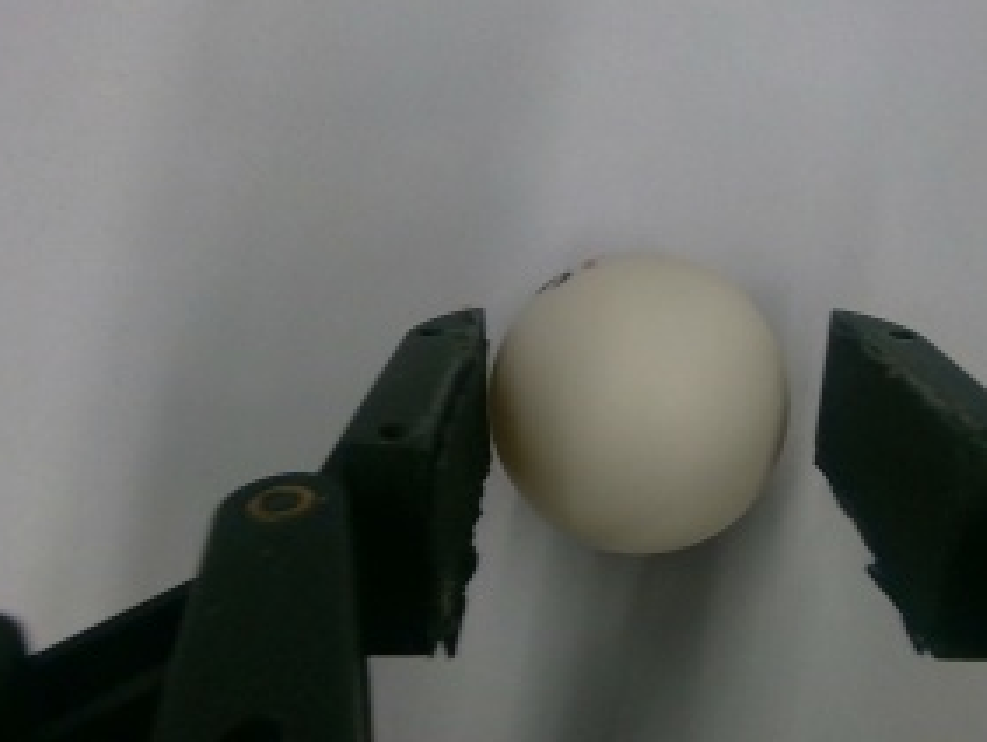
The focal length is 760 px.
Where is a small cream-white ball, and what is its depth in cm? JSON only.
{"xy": [638, 404], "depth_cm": 7.6}
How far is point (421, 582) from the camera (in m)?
0.071
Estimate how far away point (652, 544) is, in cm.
8.4
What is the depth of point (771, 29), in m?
0.129
